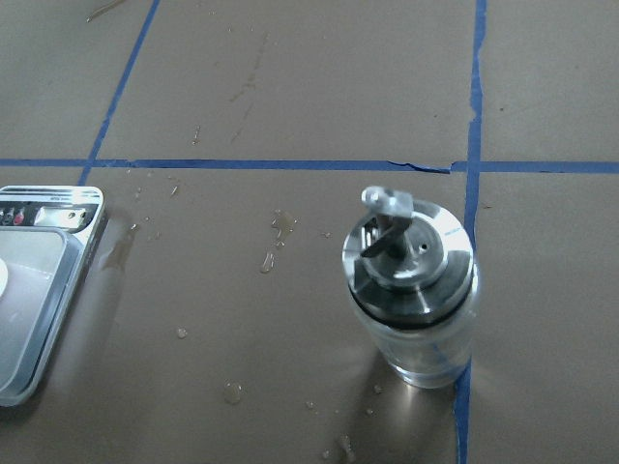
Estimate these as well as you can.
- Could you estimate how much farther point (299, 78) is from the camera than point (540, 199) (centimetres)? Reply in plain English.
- Roughly 12 cm.
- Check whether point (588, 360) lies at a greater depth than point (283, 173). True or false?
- False.
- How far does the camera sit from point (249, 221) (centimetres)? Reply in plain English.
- Close to 40 cm.
